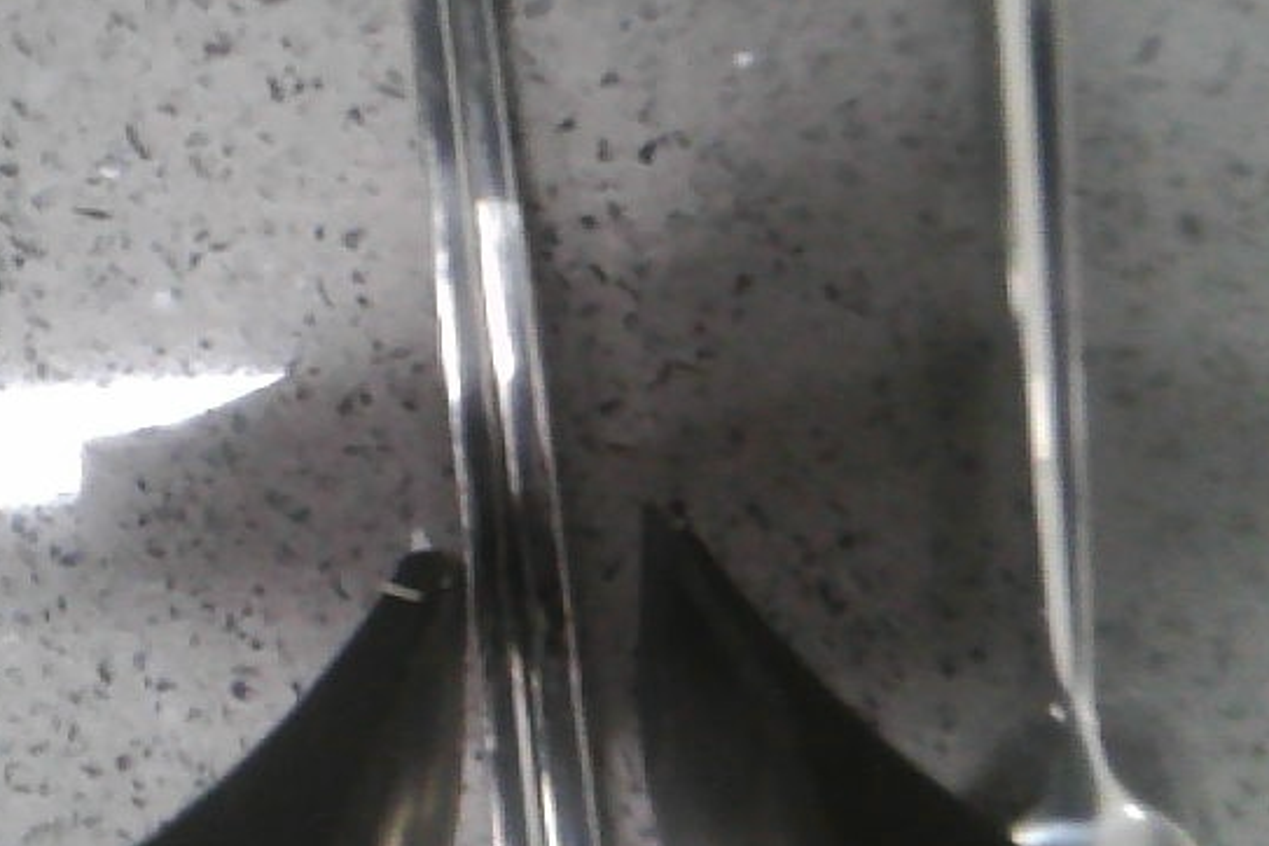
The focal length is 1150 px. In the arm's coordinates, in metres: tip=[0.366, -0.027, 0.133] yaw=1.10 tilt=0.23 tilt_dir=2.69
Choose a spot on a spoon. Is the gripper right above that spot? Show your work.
Spoon: pixel (1087, 823)
Where the gripper would land: (565, 572)
Gap right in the image ≈ 0.063 m
Gap up in the image ≈ -0.033 m
Image right, in the arm's axes = (cos(yaw), sin(yaw)) = (cos(1.10), sin(1.10)) = (0.454, 0.891)
Image up, in the arm's axes = (-sin(yaw), cos(yaw)) = (-0.891, 0.454)
Move = gap right × image right + gap up × image up = 0.063 × (0.454, 0.891) + (-0.033) × (-0.891, 0.454) = (0.058, 0.041) m
New position = tip + move = (0.366, -0.027) + (0.058, 0.041) = (0.424, 0.014) m
Distance to move = √(0.058² + 0.041²) = 0.071 m
Lined up (within 0.02 m)? 0.071 ≥ 0.02, so no
